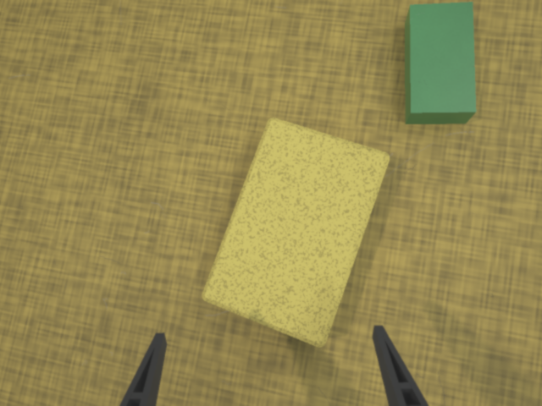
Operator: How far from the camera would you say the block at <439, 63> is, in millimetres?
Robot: 210 mm, roughly.
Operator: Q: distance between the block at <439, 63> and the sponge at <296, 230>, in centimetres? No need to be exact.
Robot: Roughly 11 cm.
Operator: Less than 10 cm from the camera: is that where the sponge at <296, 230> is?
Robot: nope
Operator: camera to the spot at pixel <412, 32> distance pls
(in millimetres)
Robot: I'd estimate 214 mm.
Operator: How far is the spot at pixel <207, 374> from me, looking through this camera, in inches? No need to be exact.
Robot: Around 9 in.
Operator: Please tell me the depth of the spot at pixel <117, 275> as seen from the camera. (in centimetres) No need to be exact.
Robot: Roughly 24 cm.
